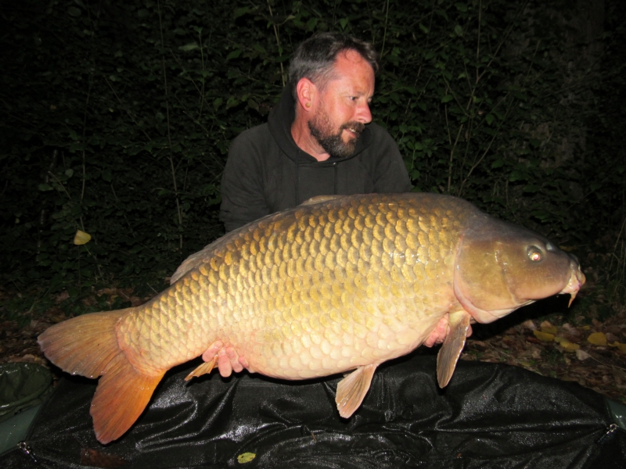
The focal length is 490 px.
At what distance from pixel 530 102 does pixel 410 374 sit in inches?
87.8

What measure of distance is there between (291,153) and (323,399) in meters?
1.01

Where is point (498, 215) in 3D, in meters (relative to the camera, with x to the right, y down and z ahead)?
(1.28, -0.13, 3.39)

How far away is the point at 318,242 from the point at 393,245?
0.64ft

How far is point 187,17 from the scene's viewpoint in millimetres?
2982

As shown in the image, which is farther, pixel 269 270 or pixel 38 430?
pixel 38 430

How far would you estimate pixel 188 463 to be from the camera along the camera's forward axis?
1725 mm

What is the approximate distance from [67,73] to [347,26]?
5.58ft

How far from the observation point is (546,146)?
341 cm

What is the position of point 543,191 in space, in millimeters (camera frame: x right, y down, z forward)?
(1553, -287, 3314)

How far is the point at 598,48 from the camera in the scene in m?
3.37

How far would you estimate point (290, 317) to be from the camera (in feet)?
4.33

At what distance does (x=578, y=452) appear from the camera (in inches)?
65.3

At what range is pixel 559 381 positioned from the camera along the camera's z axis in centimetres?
183

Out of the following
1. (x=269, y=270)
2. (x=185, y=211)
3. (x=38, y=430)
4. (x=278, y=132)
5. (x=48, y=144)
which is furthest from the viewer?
(x=185, y=211)

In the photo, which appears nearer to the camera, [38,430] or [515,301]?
[515,301]

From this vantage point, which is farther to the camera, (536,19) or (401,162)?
(536,19)

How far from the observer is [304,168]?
211 centimetres

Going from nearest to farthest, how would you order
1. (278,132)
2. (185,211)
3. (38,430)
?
(38,430), (278,132), (185,211)

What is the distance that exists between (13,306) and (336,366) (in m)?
2.46

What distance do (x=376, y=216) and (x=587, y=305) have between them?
2318mm

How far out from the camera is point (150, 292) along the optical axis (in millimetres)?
3270

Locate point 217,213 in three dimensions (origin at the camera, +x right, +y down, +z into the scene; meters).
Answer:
(-0.68, -0.15, 3.50)
